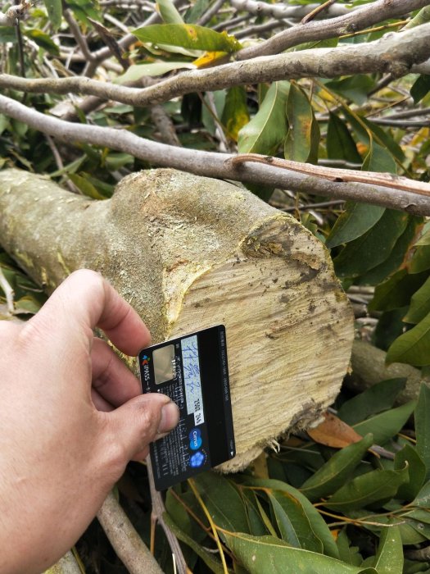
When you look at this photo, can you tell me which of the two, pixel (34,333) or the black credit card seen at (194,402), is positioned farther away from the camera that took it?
black credit card seen at (194,402)
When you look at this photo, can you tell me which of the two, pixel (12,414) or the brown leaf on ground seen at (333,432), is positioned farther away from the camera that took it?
brown leaf on ground seen at (333,432)
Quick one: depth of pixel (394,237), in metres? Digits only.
0.579
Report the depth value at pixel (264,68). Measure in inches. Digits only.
19.9
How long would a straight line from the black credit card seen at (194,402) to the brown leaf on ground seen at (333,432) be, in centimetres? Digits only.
15.9
